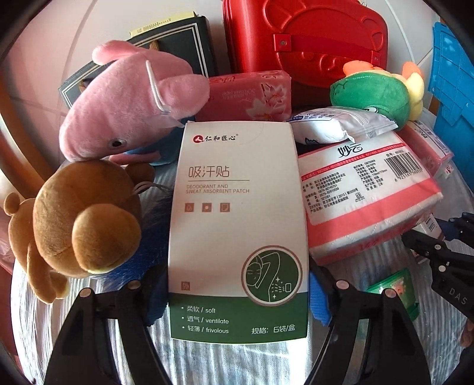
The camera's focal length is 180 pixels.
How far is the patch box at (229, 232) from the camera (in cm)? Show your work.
Real span ≈ 7.6 cm
Edge pixels: (169, 232), (306, 232)
Span in the image = 306 − 169 = 137 px
Depth = focal length × real span / span in the image = 180 × 7.6 / 137 = 10.0 cm
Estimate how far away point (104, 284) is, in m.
0.135
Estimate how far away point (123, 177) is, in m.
0.121
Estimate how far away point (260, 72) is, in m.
0.168
